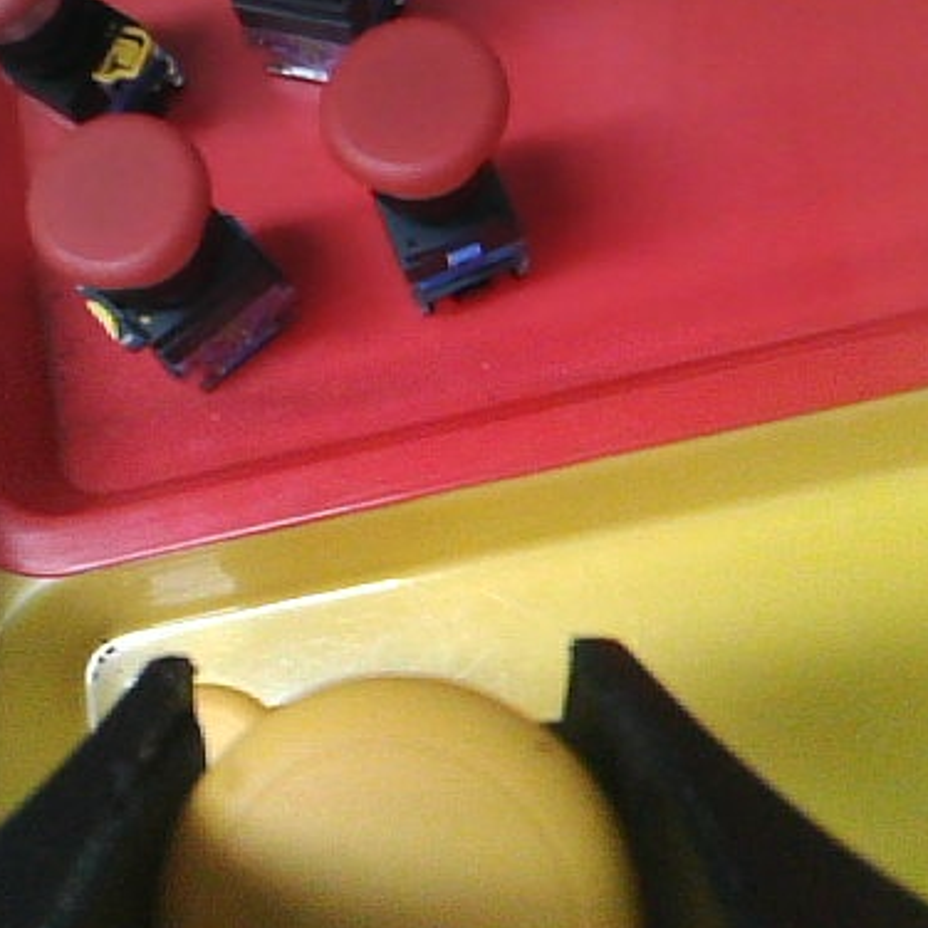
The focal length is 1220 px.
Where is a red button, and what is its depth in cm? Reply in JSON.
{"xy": [120, 199], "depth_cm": 25.2}
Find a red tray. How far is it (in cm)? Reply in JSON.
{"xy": [840, 142], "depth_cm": 30.6}
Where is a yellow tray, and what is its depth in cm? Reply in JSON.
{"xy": [906, 595], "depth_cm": 27.8}
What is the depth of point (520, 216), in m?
0.312
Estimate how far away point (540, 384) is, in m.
0.299
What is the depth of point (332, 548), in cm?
28.2
